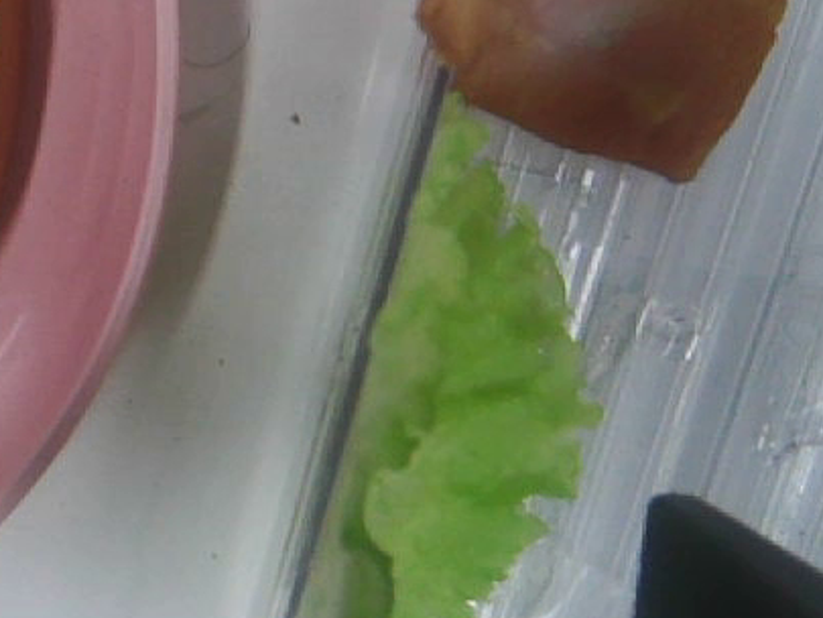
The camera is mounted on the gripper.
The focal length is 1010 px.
> Is 20 centimetres more than the distance from the fingertips to the longer bacon strip near column 594, row 19?
yes
> How far should you strafe to line up with the lettuce near column 472, row 417?
In the left-right direction, the lettuce near column 472, row 417 is displaced from the claw by 3.9 centimetres right.
> In gripper-forward terms, how far away is the lettuce near column 472, row 417 from the tips?
The fingertips would come level with the lettuce near column 472, row 417 after a forward move of 6.1 centimetres.
